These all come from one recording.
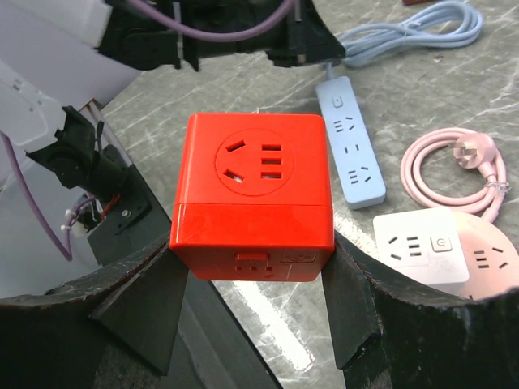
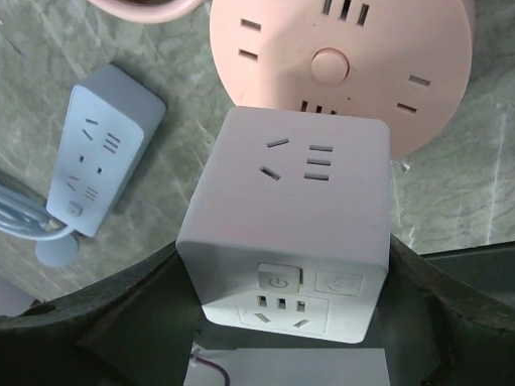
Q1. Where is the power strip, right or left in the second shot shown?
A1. Left.

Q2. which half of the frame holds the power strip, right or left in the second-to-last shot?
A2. Right.

